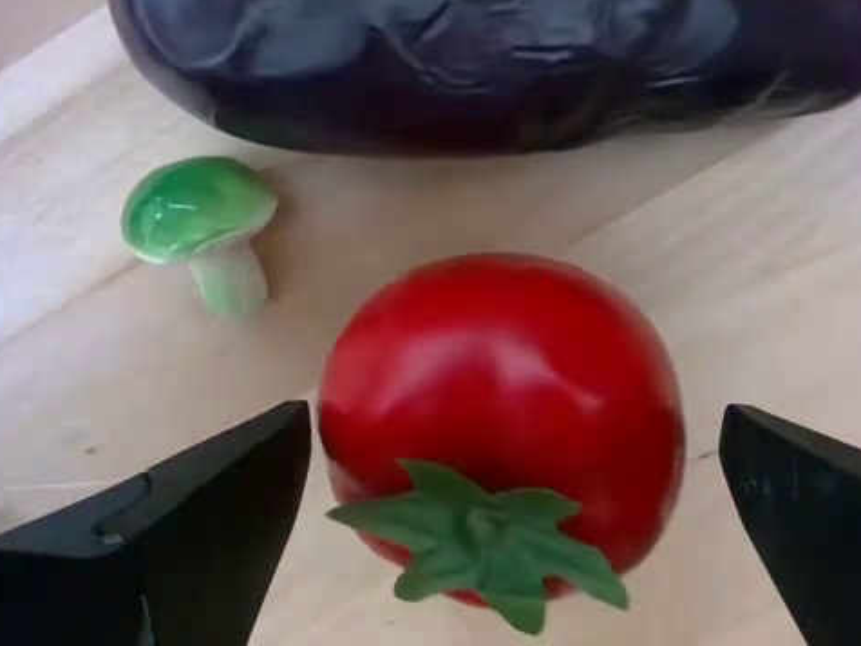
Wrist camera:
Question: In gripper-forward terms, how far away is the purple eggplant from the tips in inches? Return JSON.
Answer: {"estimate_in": 0.4}

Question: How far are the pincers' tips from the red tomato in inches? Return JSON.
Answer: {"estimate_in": 0.5}

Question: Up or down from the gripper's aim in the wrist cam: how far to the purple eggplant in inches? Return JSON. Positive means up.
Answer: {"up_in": 2.5}

